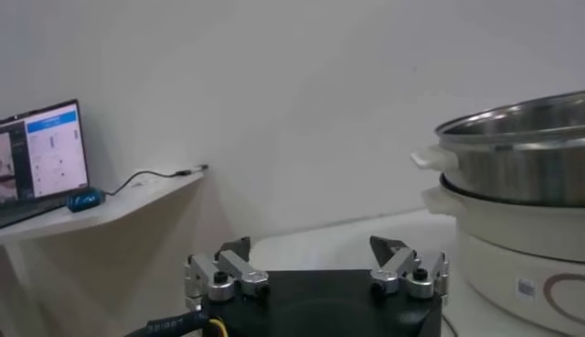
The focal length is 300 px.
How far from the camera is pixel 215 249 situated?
0.821m

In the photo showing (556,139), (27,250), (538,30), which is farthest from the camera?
(27,250)

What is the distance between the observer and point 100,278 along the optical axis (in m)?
0.894

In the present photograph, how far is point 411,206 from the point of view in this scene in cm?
72.6

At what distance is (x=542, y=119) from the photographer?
18.12 inches

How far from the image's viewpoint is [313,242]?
0.682m

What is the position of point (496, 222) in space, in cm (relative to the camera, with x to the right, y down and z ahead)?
(21.9, 5.5, 32.4)

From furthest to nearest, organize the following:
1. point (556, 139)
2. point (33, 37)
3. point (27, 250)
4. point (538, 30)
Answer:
point (27, 250) → point (33, 37) → point (538, 30) → point (556, 139)

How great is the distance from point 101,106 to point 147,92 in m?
0.143

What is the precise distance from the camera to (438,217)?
0.651 metres

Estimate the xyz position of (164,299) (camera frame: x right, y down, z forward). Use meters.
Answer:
(-0.382, 0.375, 0.873)

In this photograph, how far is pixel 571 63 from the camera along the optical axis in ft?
2.036

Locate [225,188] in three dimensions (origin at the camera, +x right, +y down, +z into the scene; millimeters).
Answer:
(-183, 44, 785)

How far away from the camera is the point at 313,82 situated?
2.323 ft

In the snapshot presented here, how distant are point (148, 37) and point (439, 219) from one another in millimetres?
813

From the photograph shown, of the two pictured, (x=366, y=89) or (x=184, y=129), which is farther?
(x=184, y=129)

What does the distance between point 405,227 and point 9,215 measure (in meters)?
0.892

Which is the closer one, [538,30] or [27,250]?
[538,30]

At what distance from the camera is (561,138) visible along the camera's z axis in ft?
0.843

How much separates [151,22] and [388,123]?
631 millimetres

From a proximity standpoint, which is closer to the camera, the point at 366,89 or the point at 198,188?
the point at 366,89

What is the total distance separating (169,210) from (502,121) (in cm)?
78.1

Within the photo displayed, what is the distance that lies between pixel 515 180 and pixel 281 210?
1.805 ft
